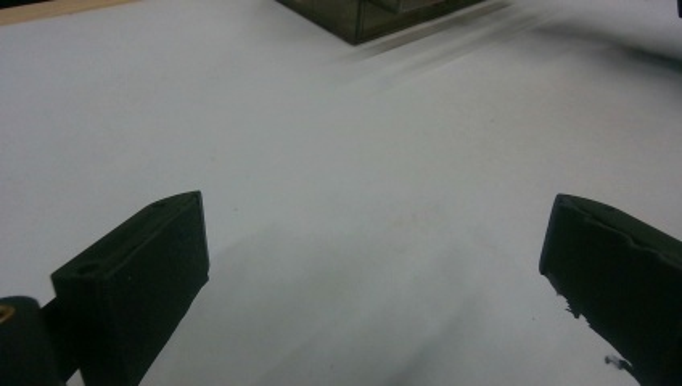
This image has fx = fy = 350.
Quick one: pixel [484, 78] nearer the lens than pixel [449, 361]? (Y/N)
N
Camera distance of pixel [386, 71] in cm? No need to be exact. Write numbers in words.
Twenty-seven centimetres
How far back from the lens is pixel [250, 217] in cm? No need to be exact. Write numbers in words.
Seventeen centimetres
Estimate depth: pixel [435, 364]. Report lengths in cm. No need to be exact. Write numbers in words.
Thirteen centimetres
